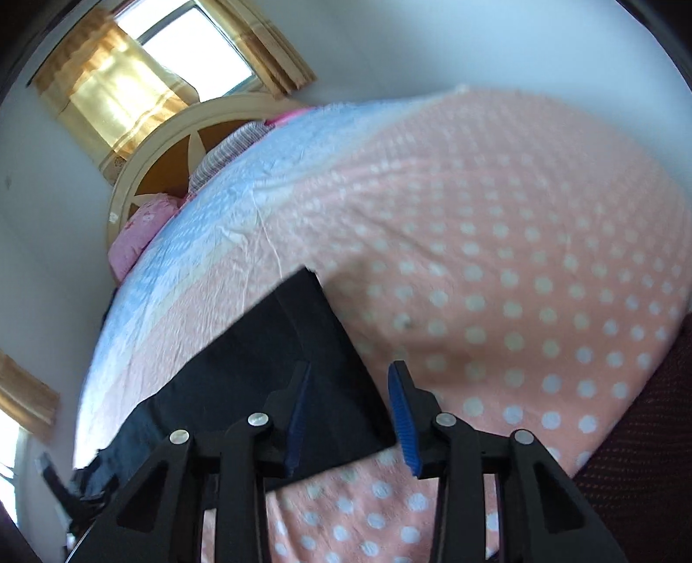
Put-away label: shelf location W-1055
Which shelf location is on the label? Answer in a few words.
W-1055
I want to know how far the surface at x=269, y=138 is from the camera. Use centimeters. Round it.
105 centimetres.
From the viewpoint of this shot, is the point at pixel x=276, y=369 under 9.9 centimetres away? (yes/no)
No.
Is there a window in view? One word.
Yes
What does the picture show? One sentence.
A tilted view of a bed with a polka-dot cover, a folded black cloth lying on it, and gripper fingers in the foreground.
